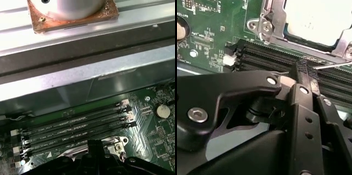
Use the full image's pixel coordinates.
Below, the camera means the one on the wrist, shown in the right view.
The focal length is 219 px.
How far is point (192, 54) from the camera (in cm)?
20.6
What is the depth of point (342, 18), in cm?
15.4
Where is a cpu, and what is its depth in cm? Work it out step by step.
Pixel: (320, 10)
Endpoints: (287, 1), (351, 21)
Apparent span = sqrt((351 - 287)^2 + (21 - 1)^2) = 67 px
Real span: about 4.8 cm
Depth = focal length * real span / apparent span = 219 * 4.8 / 67 = 15.7 cm
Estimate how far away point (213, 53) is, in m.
0.203
